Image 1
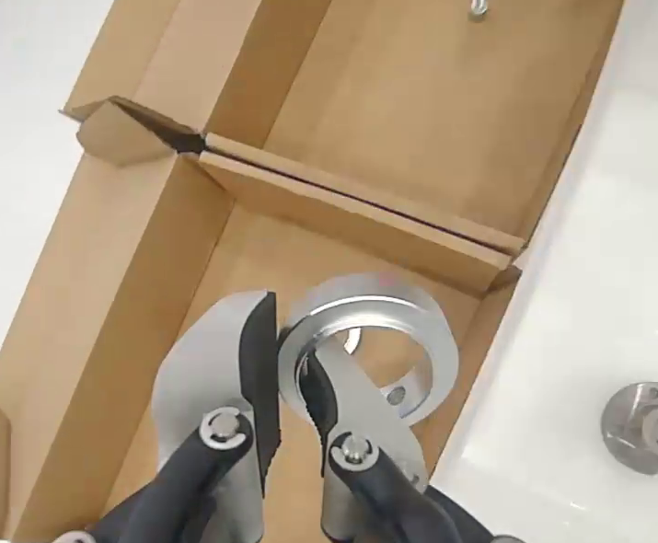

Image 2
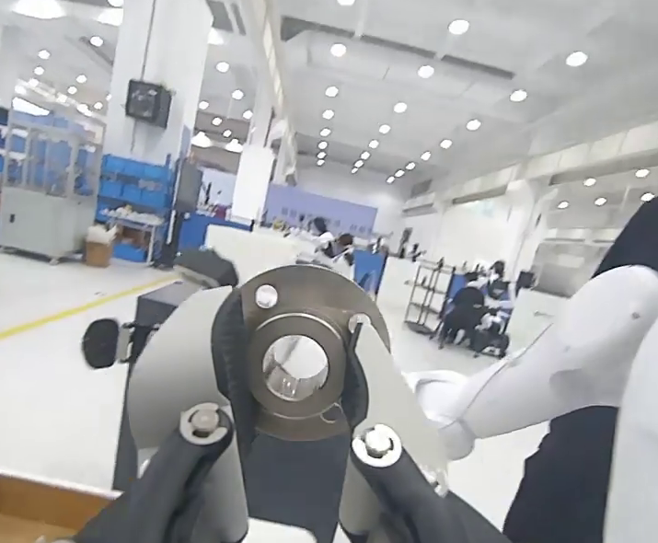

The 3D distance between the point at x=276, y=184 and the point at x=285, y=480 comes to 801.1 centimetres.
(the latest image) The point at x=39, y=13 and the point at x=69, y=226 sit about 427.2 centimetres from each other.
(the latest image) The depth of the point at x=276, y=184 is 890.3 centimetres.
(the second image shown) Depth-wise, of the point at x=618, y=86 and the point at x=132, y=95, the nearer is the point at x=132, y=95.
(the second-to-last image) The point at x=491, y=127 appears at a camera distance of 33.3 centimetres.
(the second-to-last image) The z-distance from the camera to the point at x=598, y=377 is 28.2 centimetres.
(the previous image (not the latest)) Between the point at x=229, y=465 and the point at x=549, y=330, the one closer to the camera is the point at x=229, y=465.
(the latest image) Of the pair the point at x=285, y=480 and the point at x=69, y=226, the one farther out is the point at x=69, y=226.
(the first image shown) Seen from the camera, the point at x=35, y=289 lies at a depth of 46.4 centimetres.
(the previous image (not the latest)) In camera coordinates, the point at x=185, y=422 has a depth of 8.8 centimetres.
